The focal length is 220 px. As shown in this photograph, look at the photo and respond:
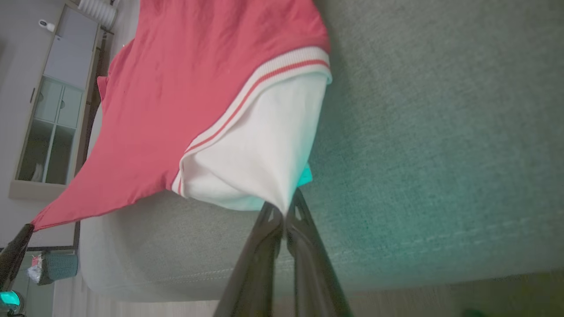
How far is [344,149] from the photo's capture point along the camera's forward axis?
0.124 meters

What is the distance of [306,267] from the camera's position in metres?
0.064

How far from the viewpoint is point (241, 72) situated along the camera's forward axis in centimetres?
14.0

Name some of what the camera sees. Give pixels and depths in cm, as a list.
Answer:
- garment (198, 88): 18.5 cm
- cabinet (57, 97): 181.5 cm

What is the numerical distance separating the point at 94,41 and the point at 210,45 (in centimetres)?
314.0

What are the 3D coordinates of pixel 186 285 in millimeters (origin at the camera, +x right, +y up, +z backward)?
(-100, -115, -225)

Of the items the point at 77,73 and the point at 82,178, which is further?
the point at 77,73

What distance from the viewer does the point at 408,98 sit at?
0.105m

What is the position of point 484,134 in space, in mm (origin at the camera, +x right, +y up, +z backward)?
(84, 17, -87)

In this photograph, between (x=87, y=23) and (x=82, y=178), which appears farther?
(x=87, y=23)

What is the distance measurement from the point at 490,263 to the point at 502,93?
0.232ft

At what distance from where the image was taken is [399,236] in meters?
0.112

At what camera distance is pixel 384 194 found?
4.48 inches

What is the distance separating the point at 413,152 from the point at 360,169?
2.7 cm

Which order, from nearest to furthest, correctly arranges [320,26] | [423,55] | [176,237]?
[423,55]
[320,26]
[176,237]

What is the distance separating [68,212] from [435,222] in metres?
0.379

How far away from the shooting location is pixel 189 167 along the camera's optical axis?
0.155 m

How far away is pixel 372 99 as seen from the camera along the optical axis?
11.4 cm
